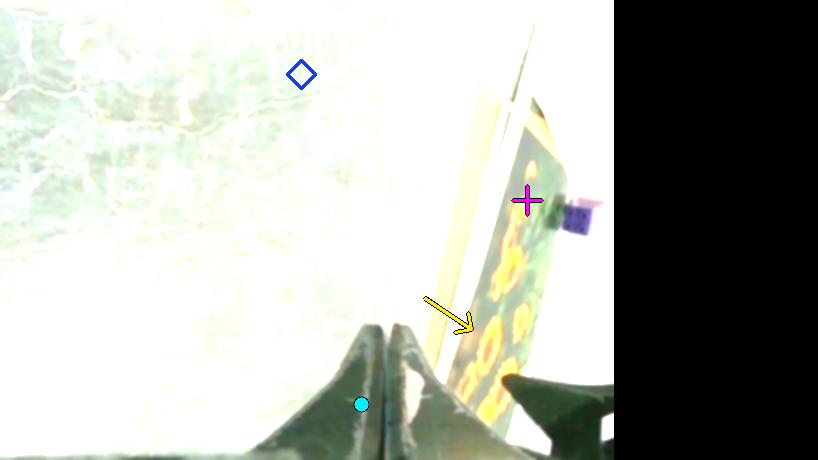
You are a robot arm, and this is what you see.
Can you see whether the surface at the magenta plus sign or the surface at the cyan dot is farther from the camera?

The surface at the magenta plus sign

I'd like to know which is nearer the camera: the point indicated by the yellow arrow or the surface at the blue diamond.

The surface at the blue diamond

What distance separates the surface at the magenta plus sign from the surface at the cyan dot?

52.0 centimeters

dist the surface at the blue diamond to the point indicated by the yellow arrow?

31.1 centimeters

